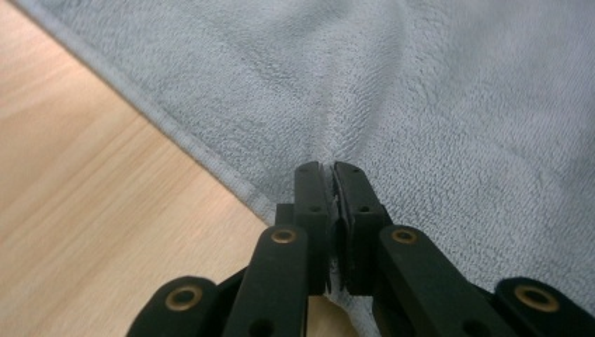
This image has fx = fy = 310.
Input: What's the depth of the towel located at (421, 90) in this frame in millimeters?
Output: ~154 mm
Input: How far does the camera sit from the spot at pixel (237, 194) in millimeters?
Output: ~97 mm
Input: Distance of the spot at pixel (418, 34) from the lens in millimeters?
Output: ~176 mm
